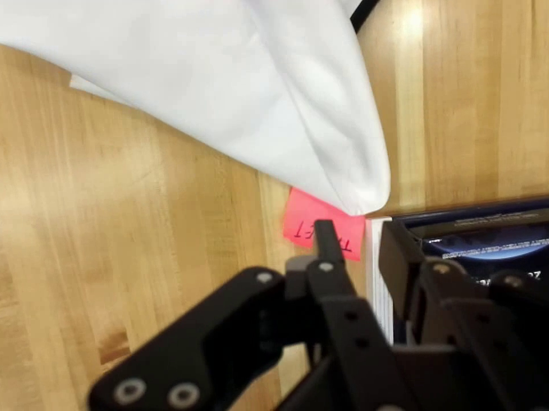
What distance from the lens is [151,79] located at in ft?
1.057

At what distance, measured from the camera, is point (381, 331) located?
0.090 m

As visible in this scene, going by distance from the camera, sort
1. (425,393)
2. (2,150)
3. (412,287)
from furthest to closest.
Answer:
(2,150) → (412,287) → (425,393)

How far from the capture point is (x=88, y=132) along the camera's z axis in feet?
1.119

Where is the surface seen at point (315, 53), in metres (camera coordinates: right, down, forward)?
(0.032, -0.121, 0.331)

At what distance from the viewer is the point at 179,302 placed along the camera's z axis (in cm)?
38.1

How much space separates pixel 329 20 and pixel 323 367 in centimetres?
29.4

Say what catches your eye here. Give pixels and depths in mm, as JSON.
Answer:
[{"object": "cloth", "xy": [207, 91], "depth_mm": 341}, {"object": "note", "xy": [303, 218], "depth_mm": 369}, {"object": "box", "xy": [505, 246], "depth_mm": 351}]

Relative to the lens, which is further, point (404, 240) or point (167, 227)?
point (167, 227)

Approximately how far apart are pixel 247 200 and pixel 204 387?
0.290m

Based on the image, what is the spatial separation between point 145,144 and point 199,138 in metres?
0.046

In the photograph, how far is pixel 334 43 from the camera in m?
0.326

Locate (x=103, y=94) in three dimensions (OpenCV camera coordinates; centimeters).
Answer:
(-13.3, -8.7, 33.2)

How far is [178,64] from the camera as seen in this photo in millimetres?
326

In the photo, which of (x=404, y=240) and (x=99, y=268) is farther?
(x=99, y=268)

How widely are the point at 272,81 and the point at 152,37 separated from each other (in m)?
0.097

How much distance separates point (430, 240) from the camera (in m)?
0.347

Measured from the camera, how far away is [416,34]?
357 mm
